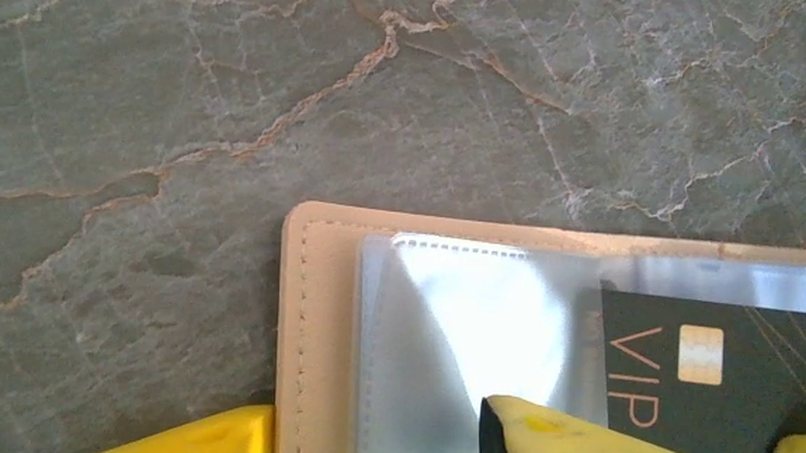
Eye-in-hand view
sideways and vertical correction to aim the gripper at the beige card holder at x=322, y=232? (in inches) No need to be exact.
Left: 0 inches and up: 1 inch
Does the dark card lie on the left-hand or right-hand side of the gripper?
Right
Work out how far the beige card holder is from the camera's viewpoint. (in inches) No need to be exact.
4 inches
